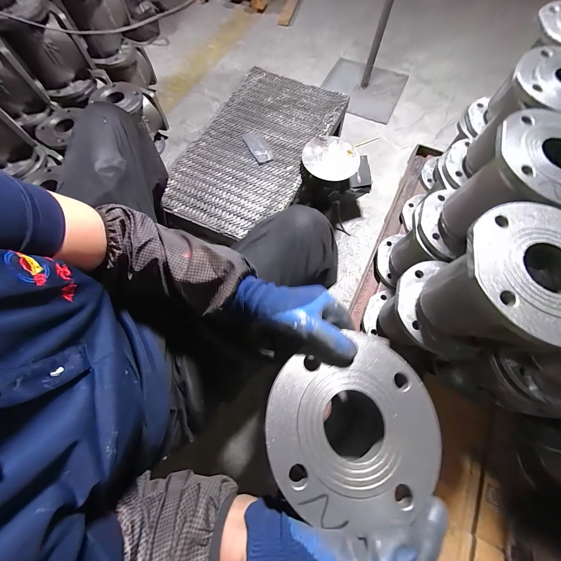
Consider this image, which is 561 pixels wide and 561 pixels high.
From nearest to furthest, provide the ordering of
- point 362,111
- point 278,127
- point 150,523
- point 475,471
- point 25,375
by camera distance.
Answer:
1. point 25,375
2. point 150,523
3. point 475,471
4. point 278,127
5. point 362,111

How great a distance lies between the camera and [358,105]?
1.11 m

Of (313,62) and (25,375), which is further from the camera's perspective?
(313,62)

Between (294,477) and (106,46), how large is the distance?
1267 mm

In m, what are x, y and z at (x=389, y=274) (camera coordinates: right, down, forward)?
(0.313, -0.018, 0.677)

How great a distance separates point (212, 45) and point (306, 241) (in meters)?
1.57

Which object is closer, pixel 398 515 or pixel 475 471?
pixel 398 515

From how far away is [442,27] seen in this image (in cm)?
124.4

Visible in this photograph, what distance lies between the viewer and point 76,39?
2.532 feet

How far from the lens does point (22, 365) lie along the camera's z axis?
0.17 metres

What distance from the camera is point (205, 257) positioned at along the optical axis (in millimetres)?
280

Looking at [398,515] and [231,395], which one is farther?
[231,395]

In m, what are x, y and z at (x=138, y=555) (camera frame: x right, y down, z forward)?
(-0.134, 0.260, 0.223)

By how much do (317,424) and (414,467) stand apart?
105mm

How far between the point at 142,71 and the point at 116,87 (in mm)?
341

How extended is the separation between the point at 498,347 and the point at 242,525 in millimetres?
449

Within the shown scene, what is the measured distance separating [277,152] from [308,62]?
81.4 cm

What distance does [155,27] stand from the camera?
1186mm

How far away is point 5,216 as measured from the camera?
0.18 metres

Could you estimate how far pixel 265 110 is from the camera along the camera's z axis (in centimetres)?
81.3

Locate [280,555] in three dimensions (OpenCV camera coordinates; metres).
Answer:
(0.000, 0.234, 0.201)

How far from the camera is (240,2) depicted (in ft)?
4.31

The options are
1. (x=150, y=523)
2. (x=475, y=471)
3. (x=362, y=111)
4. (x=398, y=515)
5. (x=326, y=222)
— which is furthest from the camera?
(x=362, y=111)
